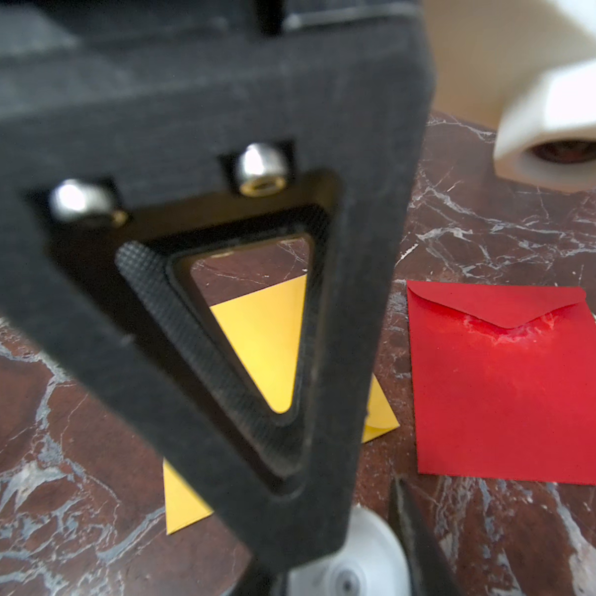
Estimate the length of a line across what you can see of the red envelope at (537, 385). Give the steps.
Actual size ≈ 11.1 cm
Edges: (534, 480), (542, 287)
Size in the image = √((542 − 534)² + (480 − 287)²) = 193 px
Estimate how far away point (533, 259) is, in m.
0.235
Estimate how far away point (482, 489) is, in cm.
14.9
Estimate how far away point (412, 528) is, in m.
0.072
